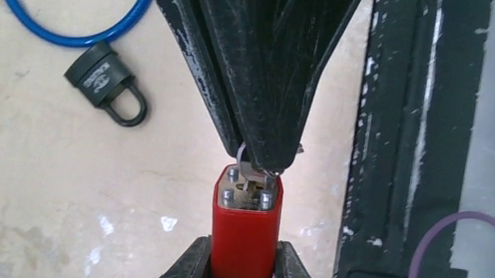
Q1. Confirm or deny: the black padlock near (x=98, y=74) is wider than 6.8 centimeters. Return a boolean.
A1. False

Q2. Quick question, how long is the black padlock near (x=98, y=74)? Answer in centimetres. Just the number.
A2. 8.7

Q3. How far off is the black padlock near (x=98, y=74) from whoever took this picture? Answer in centimetres. Just the number.
A3. 43.4

